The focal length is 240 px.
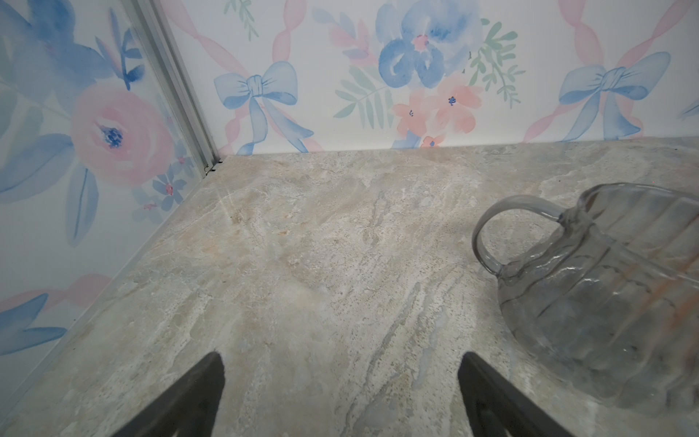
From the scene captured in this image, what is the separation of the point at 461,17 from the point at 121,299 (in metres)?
0.53

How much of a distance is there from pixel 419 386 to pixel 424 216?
0.574 feet

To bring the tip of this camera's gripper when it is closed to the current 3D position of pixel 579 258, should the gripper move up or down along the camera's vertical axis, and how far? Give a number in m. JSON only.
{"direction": "up", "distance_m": 0.033}

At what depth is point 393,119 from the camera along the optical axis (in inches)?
17.21

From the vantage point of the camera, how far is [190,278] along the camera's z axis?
246mm

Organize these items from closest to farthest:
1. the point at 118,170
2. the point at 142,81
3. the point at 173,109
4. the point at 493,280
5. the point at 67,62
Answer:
1. the point at 493,280
2. the point at 67,62
3. the point at 118,170
4. the point at 142,81
5. the point at 173,109

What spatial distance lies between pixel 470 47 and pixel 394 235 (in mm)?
314

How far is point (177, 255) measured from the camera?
0.27m

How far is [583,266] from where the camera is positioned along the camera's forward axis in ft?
0.45

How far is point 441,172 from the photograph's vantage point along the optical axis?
36.0 centimetres

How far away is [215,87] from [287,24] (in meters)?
0.16

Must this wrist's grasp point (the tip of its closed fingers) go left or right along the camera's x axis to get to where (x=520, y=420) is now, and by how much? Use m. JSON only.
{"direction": "right", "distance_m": 0.046}

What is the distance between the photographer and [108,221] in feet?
1.01

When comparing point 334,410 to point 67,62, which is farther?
point 67,62

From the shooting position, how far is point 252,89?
42.2 cm

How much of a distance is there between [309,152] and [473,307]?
0.34m

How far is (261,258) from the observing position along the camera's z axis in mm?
259

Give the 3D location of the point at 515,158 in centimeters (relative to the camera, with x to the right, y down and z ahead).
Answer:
(26.4, -9.4, 37.5)

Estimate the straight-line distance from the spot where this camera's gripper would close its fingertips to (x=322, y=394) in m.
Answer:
0.09

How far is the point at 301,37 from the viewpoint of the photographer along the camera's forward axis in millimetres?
376

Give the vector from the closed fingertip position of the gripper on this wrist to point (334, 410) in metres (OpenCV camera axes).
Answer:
(-0.005, 0.062, 0.064)

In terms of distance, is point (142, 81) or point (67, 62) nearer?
point (67, 62)

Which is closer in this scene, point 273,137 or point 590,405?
point 590,405

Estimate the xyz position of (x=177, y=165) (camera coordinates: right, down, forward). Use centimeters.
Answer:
(-28.8, -9.3, 42.3)

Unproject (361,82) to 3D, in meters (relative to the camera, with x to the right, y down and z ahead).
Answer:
(0.030, -0.219, 0.407)

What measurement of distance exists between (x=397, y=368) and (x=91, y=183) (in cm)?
38.3

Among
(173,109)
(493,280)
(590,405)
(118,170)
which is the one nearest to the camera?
(590,405)
